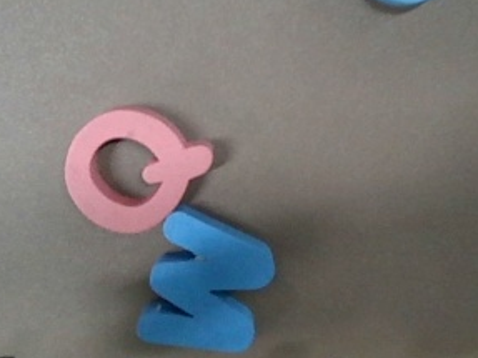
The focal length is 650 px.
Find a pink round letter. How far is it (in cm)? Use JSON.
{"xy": [184, 160], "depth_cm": 16.5}
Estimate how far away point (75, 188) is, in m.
0.168
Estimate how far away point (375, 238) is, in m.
0.173
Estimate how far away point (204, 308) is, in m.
0.173
